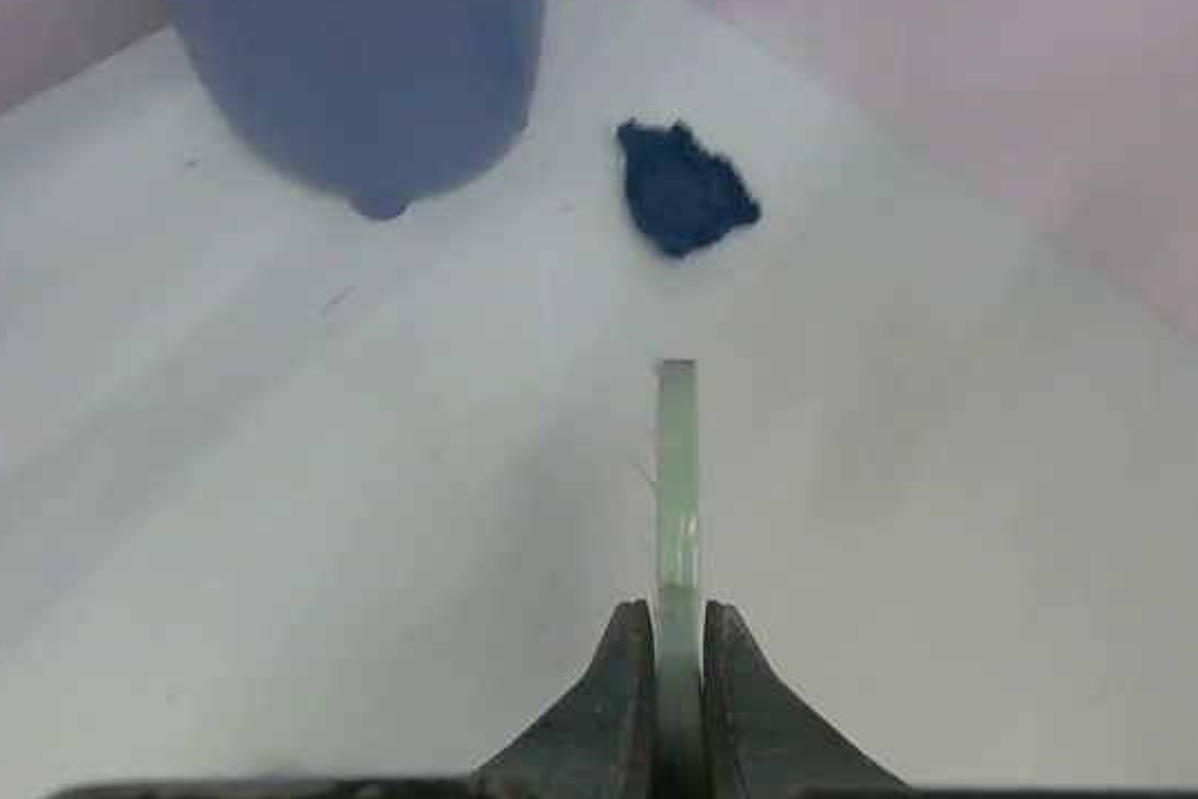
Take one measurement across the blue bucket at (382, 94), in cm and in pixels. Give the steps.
True size ≈ 17.9 cm
Edges: (216, 102), (529, 102)
Size in the image = 529 - 216 = 313 px
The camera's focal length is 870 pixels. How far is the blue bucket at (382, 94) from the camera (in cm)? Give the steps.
Depth = focal length · true size / size in the image = 870 · 17.9 / 313 = 49.8 cm
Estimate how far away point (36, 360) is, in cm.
47.3
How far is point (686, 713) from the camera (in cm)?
9.9
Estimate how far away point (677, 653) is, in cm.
11.6
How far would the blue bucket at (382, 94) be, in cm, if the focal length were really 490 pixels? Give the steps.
Depth = focal length · true size / size in the image = 490 · 17.9 / 313 = 28.0 cm
